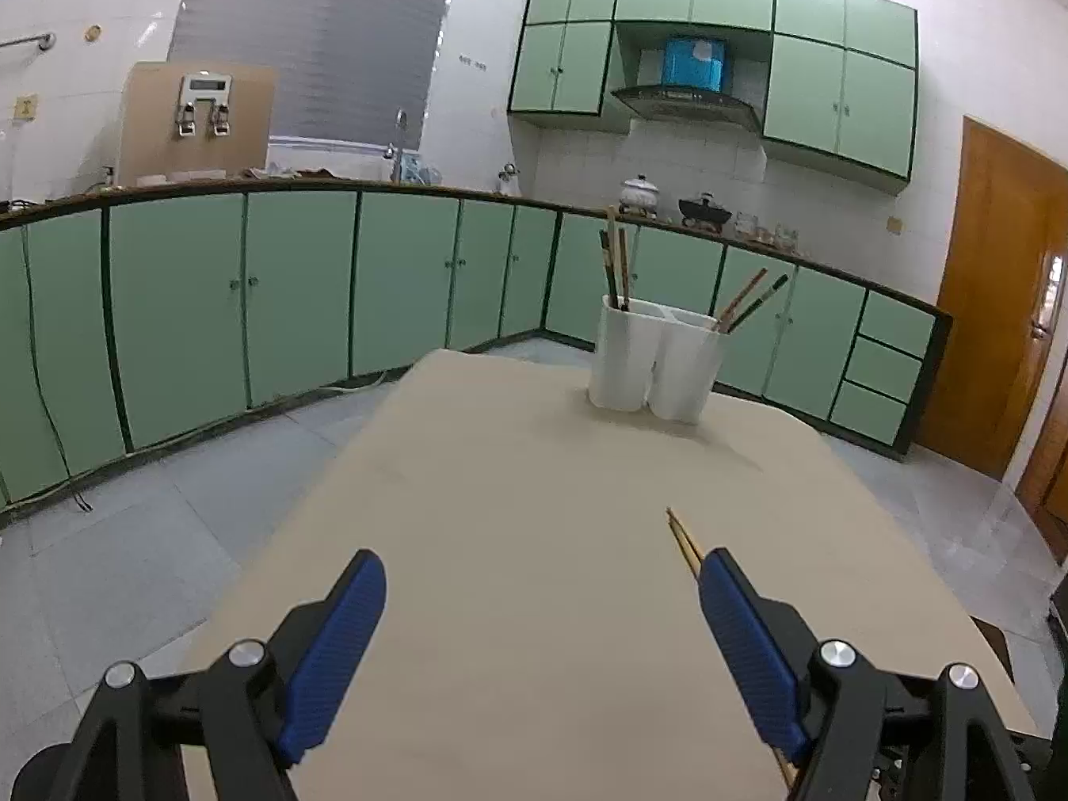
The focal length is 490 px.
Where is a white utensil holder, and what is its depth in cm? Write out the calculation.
Location: (629, 333)
Edges: (596, 350), (655, 359)
Span in the image = √((655 - 596)² + (359 - 350)²) = 60 px
Real span ≈ 6.8 cm
Distance from the camera = focal length · real span / span in the image = 490 · 6.8 / 60 = 55.5 cm
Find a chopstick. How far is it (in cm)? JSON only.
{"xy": [722, 322], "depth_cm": 50.5}
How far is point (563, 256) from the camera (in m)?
2.600
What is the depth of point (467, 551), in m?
0.314
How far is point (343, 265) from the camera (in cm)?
149.1
